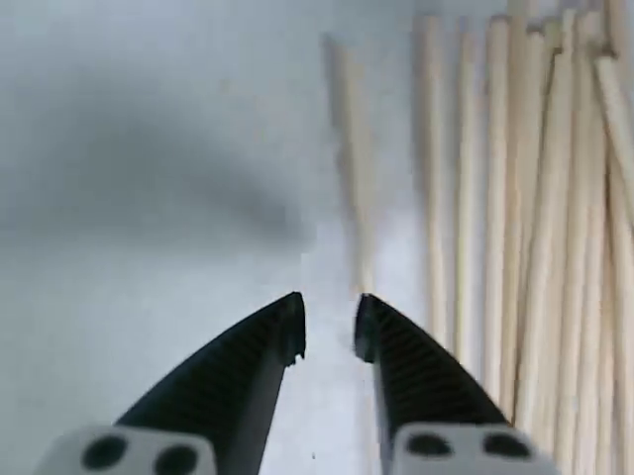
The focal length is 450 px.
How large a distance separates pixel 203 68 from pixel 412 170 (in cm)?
7.1

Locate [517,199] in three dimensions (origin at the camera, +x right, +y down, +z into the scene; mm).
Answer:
(64, -13, 150)

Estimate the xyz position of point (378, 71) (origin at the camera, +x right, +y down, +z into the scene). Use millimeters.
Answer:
(16, -51, 137)

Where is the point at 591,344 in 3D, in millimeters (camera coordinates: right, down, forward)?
(98, 39, 165)

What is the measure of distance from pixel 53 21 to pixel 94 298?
0.082m

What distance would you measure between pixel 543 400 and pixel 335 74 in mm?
139

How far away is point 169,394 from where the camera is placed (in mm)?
89

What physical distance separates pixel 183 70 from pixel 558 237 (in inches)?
5.24

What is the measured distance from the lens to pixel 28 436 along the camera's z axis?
5.85 inches

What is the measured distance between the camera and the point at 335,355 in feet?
0.509

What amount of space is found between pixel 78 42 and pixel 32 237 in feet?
0.195

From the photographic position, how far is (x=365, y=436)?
0.535 ft

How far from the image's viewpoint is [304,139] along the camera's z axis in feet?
0.456

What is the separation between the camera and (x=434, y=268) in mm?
152

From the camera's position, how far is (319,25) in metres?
0.133

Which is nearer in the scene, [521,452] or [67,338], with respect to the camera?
[521,452]

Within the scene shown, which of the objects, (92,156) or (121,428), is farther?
(92,156)

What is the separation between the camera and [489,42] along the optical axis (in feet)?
0.455

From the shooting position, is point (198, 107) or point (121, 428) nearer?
point (121, 428)

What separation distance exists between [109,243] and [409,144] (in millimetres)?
99

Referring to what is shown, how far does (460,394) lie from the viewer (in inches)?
3.57
